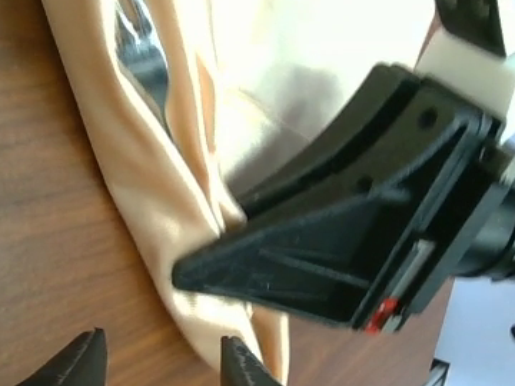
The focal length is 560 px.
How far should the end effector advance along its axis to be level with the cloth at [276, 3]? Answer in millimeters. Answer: 172 mm in the pointing direction.
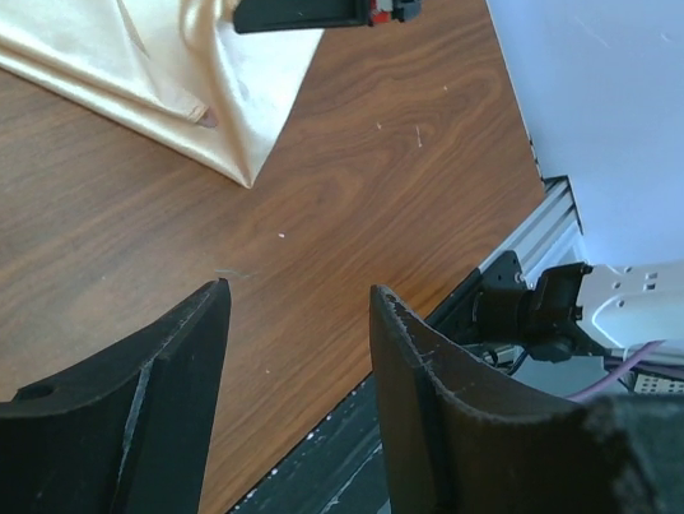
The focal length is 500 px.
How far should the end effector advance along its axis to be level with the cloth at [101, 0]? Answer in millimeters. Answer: 253 mm in the pointing direction.
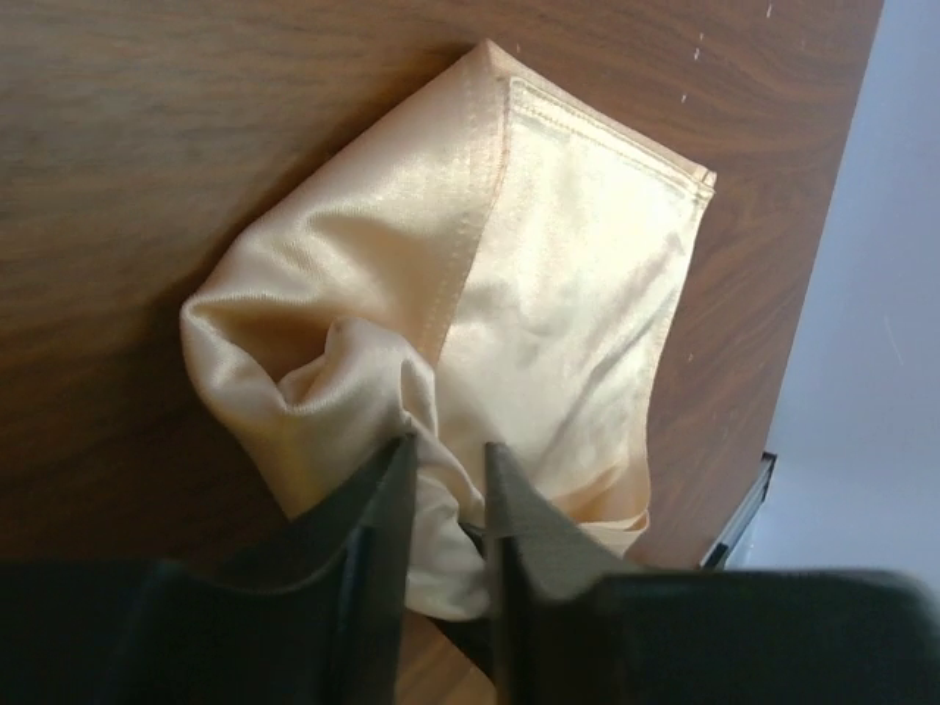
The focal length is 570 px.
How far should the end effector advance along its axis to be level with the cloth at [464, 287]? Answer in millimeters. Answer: 38 mm in the pointing direction.
